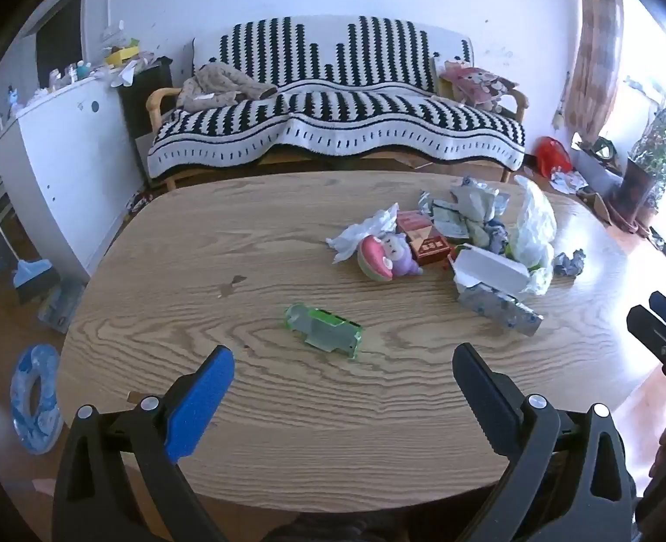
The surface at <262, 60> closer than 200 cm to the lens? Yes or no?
yes
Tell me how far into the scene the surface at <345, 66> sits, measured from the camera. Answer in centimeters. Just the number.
109.5
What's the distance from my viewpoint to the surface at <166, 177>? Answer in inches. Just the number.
35.5
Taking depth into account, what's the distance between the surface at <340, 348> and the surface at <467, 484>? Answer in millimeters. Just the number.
189
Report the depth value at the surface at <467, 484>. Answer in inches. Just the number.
6.3
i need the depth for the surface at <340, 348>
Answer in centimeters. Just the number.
26.3
